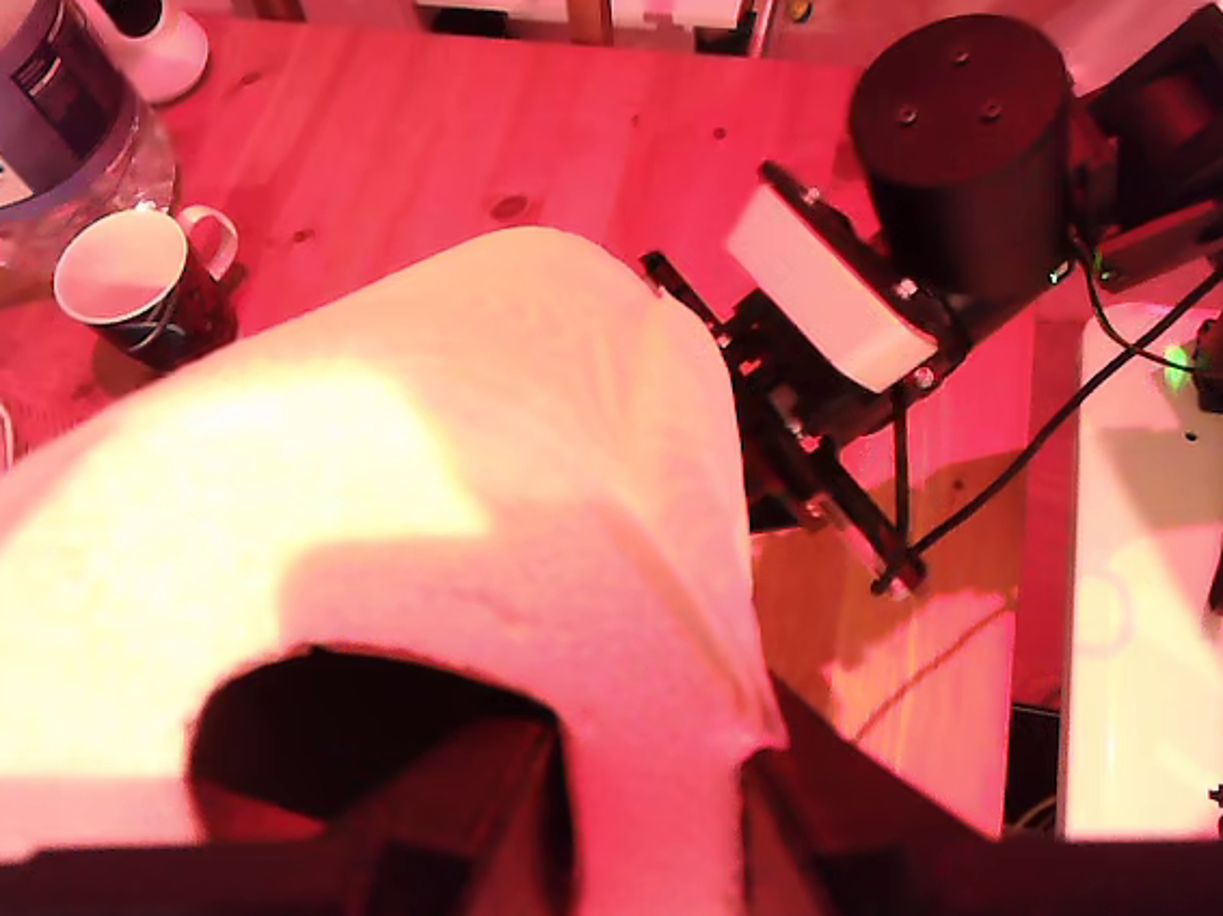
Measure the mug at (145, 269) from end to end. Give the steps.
Actual span: about 9.7 cm
Edge pixels: (145, 206), (145, 364)
Span in the image = 364 - 206 = 158 px
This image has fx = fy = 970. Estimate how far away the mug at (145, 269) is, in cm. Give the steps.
Distance = focal length * actual span / span in the image = 970 * 9.7 / 158 = 59.6 cm
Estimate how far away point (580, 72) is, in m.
0.723
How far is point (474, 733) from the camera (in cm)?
9.9
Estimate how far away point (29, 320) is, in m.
0.676
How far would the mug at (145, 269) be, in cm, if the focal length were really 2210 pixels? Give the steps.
Distance = focal length * actual span / span in the image = 2210 * 9.7 / 158 = 135.7 cm
